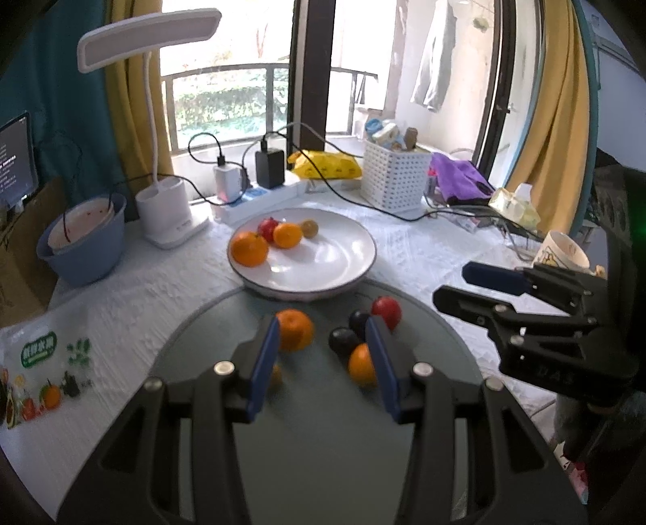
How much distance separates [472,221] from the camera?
1.335 ft

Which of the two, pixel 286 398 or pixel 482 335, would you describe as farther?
pixel 482 335

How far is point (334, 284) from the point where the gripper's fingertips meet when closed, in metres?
0.143

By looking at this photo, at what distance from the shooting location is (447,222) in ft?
1.358

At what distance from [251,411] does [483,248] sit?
16.55 inches

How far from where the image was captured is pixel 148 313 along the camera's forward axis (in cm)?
22.5

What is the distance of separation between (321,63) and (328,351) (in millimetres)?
518

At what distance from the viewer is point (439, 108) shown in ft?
3.620

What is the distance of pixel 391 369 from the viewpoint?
0.079 m

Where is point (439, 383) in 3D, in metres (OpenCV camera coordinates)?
(0.039, 0.040, 0.068)

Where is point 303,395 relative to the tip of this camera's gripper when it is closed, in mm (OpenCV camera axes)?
(-14, 75, 50)

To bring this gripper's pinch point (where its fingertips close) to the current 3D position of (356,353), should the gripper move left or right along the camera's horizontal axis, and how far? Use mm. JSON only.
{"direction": "right", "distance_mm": 29}

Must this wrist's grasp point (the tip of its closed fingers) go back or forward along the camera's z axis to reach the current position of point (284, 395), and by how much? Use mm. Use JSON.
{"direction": "forward", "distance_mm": 49}

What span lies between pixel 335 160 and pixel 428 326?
35.2cm

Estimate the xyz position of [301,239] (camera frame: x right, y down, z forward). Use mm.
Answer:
(-25, -29, 320)

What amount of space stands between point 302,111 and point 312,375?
1.568 feet

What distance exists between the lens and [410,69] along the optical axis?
160.6 centimetres

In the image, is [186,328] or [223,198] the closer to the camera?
[186,328]

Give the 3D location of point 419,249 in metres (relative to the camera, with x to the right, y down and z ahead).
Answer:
(0.147, -0.018, 0.347)

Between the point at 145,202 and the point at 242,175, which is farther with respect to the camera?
the point at 242,175

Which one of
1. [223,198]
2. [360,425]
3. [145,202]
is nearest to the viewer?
[360,425]

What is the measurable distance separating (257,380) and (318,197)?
410 millimetres

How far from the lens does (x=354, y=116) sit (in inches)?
77.48

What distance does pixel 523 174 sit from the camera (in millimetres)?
741

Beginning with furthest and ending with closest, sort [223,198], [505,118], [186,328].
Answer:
[505,118] > [223,198] > [186,328]

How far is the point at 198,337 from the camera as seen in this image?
0.698 ft

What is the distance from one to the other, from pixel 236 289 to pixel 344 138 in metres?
2.080
